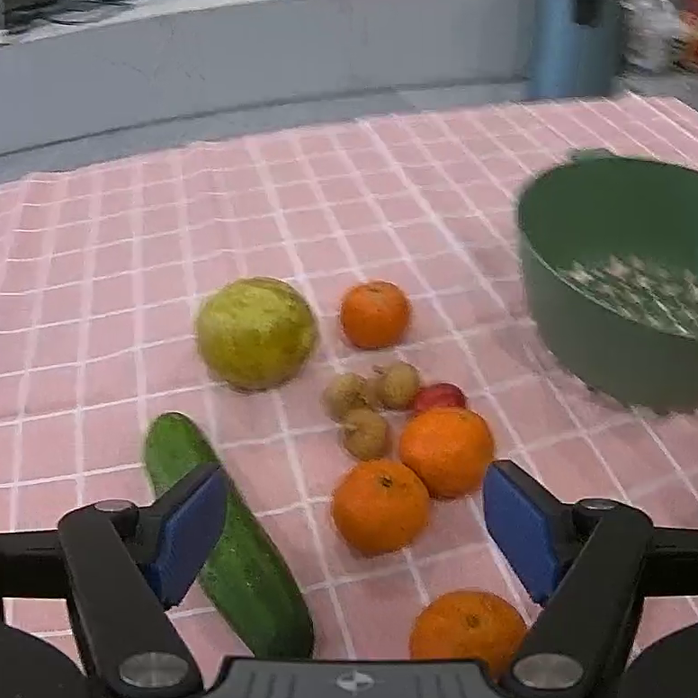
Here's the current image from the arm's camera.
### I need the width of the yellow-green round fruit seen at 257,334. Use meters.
0.064 meters

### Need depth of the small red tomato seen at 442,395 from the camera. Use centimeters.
34.5 centimeters

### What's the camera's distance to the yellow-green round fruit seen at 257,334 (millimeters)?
345 millimeters

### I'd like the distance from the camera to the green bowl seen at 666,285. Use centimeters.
44.5 centimeters

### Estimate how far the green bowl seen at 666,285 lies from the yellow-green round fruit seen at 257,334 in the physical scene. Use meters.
0.295 meters

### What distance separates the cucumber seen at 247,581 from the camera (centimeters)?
25.0 centimeters

